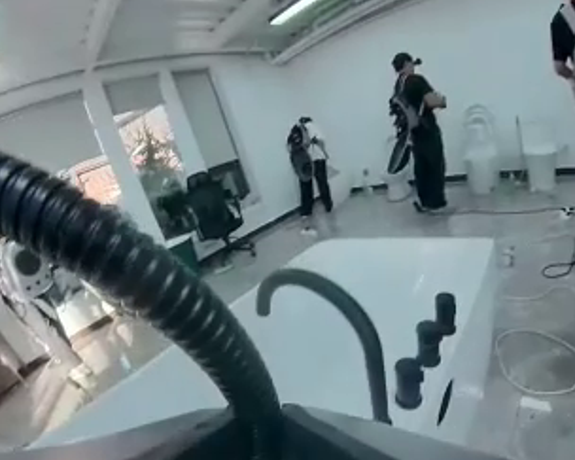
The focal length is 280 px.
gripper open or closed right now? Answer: Can't tell, no gripper fingers or jaws are clearly visible in this view.
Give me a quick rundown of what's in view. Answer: A white tub or basin with a dark curved spout and three dark knobs fills the foreground, with a black ribbed hose in front of it. Behind it is a white-walled room where a few people in dark clothes are standing, two of them wearing something on their backs. There's a black office chair by the windows and loose cables on the grey floor.
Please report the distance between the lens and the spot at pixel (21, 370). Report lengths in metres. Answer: Looking through the camera, the spot at pixel (21, 370) is about 1.9 m away.
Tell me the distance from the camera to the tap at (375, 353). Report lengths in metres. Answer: The camera's distance to the tap at (375, 353) comes out to 0.3 m.
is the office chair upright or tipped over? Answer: upright
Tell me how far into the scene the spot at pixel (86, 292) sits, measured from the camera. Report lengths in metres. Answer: The z-distance from the camera to the spot at pixel (86, 292) is 2.7 m.
